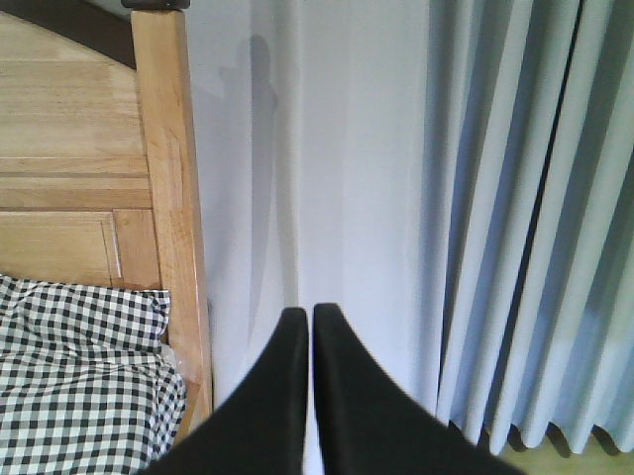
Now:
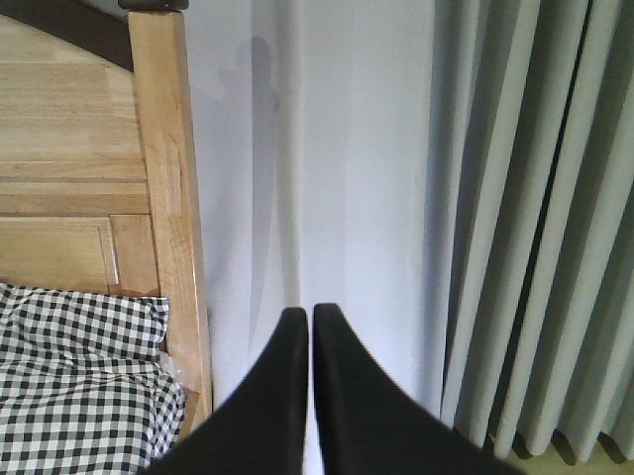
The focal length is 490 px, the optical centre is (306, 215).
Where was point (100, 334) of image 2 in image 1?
[103, 326]
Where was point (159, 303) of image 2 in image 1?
[161, 296]
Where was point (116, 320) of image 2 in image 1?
[118, 312]
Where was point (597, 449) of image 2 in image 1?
[591, 442]
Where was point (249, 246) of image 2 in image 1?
[248, 241]
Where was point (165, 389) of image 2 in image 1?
[167, 379]
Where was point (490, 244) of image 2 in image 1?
[485, 239]
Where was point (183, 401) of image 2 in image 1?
[184, 392]
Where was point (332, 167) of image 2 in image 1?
[330, 163]
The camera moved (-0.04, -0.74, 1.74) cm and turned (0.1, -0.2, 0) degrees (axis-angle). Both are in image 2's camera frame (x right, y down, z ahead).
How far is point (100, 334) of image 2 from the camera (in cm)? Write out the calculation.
In image 1: (103, 326)
Lens distortion: small
With the camera's turn undone = (103, 326) rotated by (-0.1, 0.2, 0) degrees = (105, 327)
Shift in y = 327 - 334 = -7 px, too small to triangulate
Depth: about 75.0 cm
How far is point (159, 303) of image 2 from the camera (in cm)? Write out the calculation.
In image 1: (161, 296)
Lens distortion: small
With the camera's turn undone = (161, 296) rotated by (-0.1, 0.2, 0) degrees = (163, 297)
Shift in y = 297 - 303 = -6 px, too small to triangulate
Depth: about 79.0 cm
